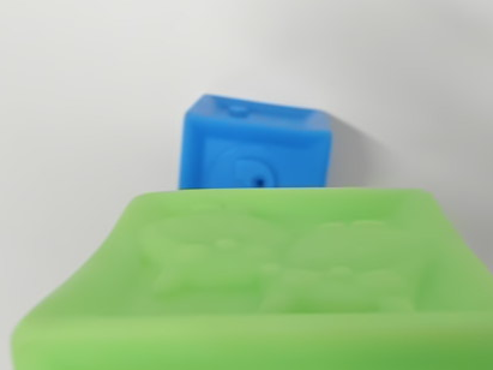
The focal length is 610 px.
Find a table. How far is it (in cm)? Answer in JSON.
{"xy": [34, 69], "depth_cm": 26.2}
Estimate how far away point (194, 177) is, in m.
0.223
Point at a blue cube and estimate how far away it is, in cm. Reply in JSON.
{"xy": [253, 143], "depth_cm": 22.0}
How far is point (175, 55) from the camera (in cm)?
26.0
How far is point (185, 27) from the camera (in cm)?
25.7
